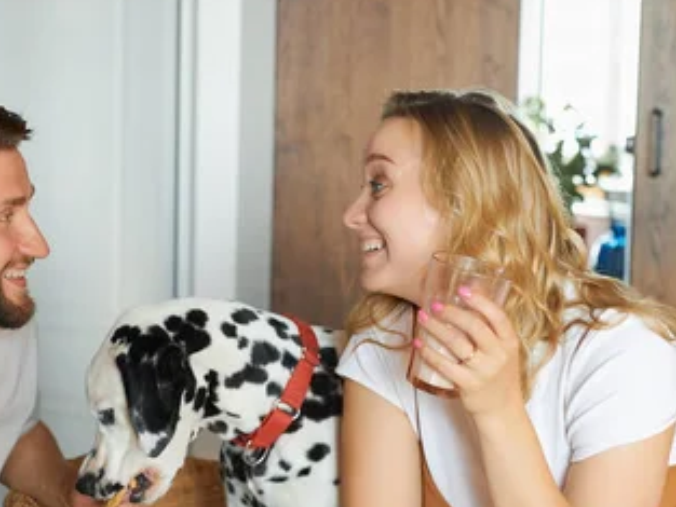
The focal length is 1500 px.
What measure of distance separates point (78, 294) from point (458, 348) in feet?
8.90

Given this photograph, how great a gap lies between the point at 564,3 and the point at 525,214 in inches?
90.5

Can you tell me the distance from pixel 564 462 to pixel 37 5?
265 cm

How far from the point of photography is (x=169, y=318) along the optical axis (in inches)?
77.9

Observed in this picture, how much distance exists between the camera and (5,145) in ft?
6.57

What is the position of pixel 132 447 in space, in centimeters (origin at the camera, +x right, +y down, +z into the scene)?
(-27, 26, 197)

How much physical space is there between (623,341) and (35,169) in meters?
2.58

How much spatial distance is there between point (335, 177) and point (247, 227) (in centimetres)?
27

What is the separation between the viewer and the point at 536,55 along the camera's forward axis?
13.2ft

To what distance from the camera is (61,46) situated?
4.05 m

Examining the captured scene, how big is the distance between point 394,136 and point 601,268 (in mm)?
2381

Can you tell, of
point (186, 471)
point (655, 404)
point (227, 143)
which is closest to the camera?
point (655, 404)

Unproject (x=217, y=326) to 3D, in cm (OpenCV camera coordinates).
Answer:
(-16, 10, 198)

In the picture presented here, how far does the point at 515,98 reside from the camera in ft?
13.1

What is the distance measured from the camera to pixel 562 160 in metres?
4.11

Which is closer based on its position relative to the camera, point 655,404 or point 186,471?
point 655,404

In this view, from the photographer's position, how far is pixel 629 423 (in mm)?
1704

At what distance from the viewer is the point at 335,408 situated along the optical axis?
6.62 ft

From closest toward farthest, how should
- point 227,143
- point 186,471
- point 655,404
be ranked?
point 655,404 < point 186,471 < point 227,143

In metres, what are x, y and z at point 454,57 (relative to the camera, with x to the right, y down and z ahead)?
(0.30, -0.51, 3.96)

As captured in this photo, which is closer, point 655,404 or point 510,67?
point 655,404

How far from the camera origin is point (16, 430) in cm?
212

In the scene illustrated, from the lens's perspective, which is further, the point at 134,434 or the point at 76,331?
the point at 76,331
